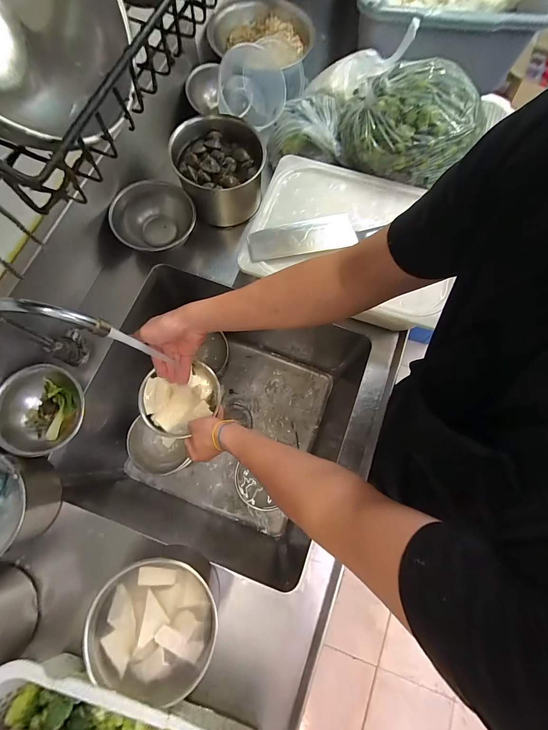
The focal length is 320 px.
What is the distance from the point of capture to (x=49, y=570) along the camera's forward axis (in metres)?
0.568

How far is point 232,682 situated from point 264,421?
560 millimetres

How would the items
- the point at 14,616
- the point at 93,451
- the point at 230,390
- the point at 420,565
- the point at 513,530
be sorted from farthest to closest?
the point at 230,390 > the point at 93,451 > the point at 14,616 > the point at 420,565 > the point at 513,530

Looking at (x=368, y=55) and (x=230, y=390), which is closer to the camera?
(x=368, y=55)

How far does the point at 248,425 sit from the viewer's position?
95.0 centimetres

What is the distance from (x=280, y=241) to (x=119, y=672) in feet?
2.346

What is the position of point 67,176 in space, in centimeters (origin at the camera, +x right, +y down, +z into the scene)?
(-14.9, -13.6, 22.8)

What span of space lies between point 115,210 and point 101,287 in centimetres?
18.2

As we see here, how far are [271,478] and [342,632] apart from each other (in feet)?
4.096

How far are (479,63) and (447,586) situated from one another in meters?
1.026

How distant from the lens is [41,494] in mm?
573

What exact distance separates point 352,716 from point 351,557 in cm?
140.0

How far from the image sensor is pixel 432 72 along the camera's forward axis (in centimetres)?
57.1

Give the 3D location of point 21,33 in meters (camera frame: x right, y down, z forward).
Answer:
(-0.197, -0.259, 0.247)

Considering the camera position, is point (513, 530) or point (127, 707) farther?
point (127, 707)

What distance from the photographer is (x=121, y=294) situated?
2.523ft

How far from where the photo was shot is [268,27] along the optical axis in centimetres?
81.1

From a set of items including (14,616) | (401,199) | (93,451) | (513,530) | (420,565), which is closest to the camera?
(513,530)

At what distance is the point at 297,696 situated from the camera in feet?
1.673

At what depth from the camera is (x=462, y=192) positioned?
10.94 inches

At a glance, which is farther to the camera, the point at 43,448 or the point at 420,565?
the point at 43,448

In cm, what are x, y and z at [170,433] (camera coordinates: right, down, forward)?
(-19.9, 13.1, 60.7)

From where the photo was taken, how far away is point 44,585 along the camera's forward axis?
55.4 cm
